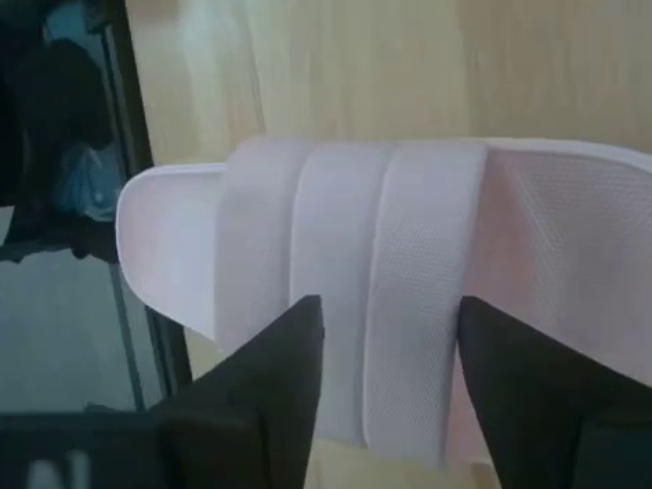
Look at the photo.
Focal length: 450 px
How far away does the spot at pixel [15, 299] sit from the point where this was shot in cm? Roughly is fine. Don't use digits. One hundred ninety-four centimetres
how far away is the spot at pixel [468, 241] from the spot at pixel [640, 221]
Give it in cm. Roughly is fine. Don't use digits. Four centimetres
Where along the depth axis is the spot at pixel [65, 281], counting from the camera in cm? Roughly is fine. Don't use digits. One hundred sixty-seven centimetres
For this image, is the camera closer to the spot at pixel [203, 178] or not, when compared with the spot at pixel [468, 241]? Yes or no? No
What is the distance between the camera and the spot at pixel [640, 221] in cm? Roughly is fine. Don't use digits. Ten centimetres
